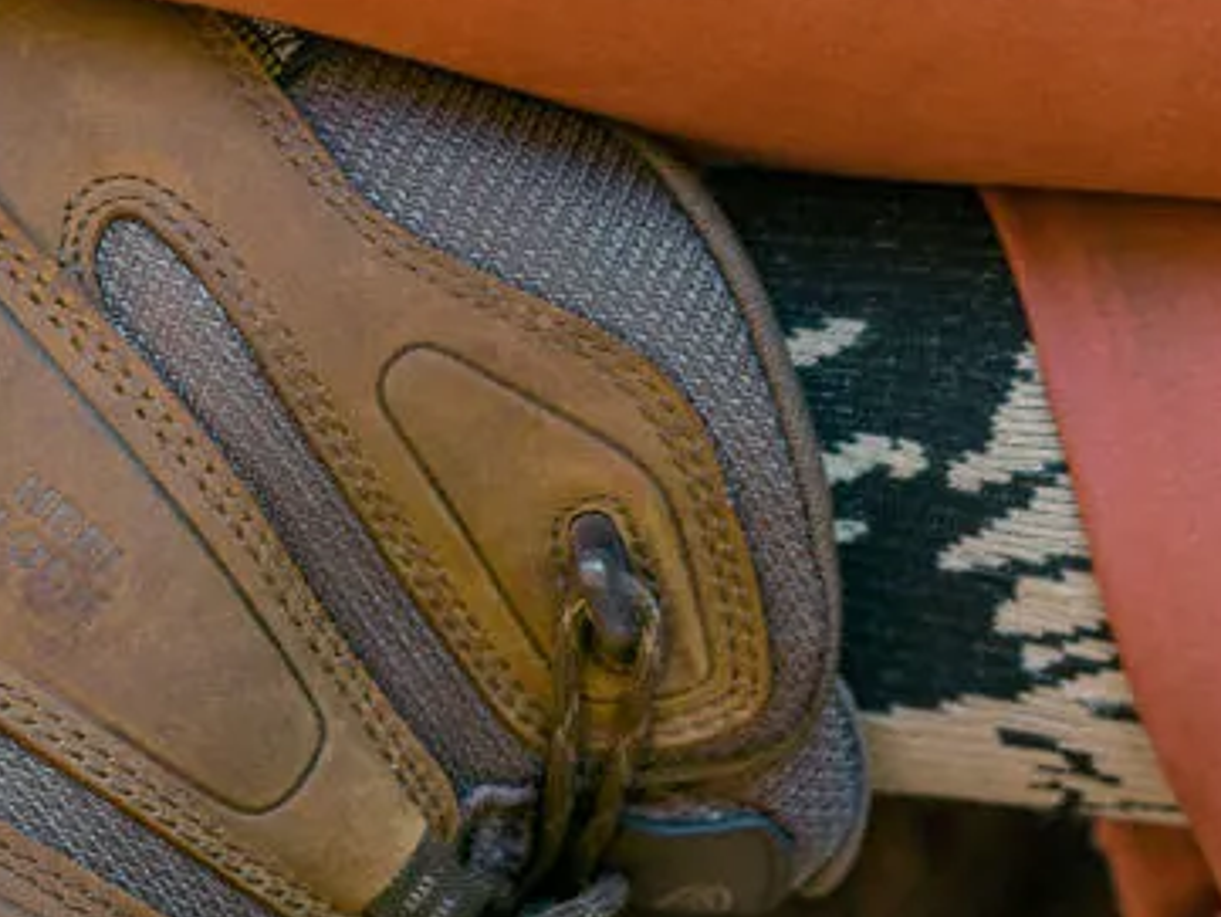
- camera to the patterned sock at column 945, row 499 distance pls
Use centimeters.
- 62.4 cm
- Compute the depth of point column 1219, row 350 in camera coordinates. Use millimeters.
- 612 mm
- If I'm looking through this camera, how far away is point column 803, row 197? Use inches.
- 24.7 in
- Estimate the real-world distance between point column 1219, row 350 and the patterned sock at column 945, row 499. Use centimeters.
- 3.6 cm
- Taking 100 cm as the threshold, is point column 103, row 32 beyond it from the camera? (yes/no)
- no
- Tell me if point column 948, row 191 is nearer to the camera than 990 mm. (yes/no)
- yes
